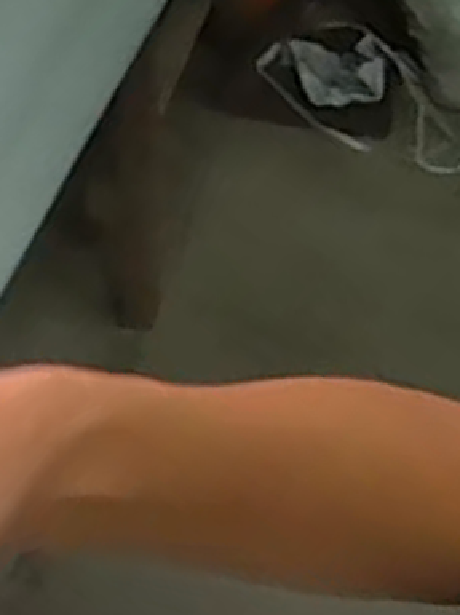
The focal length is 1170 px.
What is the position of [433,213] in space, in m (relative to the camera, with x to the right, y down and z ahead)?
(0.266, -0.124, 1.542)

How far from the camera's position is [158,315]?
141.7 cm

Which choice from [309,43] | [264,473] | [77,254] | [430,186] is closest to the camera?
[264,473]

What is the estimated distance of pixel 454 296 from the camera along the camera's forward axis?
140.9 cm

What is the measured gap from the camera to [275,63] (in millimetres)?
1794

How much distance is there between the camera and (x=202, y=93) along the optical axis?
168.9 centimetres

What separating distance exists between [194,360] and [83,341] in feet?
0.45

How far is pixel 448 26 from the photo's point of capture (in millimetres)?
1636

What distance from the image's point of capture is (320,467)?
0.36m

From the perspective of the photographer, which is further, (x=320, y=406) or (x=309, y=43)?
(x=309, y=43)

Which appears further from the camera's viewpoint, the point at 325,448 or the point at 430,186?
the point at 430,186

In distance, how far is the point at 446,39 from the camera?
5.427 feet

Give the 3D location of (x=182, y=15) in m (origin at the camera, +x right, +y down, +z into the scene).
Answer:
(-0.059, -0.369, 1.450)

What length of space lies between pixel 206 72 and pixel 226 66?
0.03 meters

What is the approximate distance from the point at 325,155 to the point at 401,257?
243 millimetres

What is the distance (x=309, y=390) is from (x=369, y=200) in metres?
1.21

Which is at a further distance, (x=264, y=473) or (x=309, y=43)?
(x=309, y=43)

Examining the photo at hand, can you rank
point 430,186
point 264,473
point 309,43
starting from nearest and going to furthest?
1. point 264,473
2. point 430,186
3. point 309,43

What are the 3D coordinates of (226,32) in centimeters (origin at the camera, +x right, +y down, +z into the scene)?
(-0.5, -42.9, 180.3)

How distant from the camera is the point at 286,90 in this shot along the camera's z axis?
174.8cm

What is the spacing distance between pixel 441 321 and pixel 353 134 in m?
0.39

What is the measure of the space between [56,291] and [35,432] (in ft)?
3.83

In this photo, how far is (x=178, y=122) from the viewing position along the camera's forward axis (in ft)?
5.47
